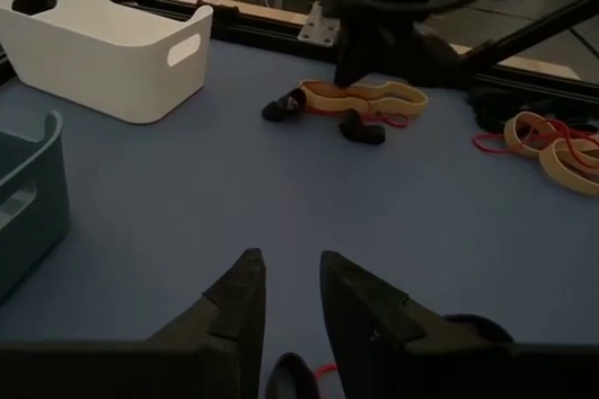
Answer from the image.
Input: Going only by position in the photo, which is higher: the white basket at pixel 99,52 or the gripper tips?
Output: In the photo, the white basket at pixel 99,52 appears higher than the gripper tips.
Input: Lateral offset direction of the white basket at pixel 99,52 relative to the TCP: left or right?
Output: I'm going with left.
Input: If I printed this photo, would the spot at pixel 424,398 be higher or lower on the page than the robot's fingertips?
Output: In the photo, the spot at pixel 424,398 appears lower than the robot's fingertips.
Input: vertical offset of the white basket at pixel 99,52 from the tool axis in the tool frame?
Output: Shift 7.3 centimetres up.
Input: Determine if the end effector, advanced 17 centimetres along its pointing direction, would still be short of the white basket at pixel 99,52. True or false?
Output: True
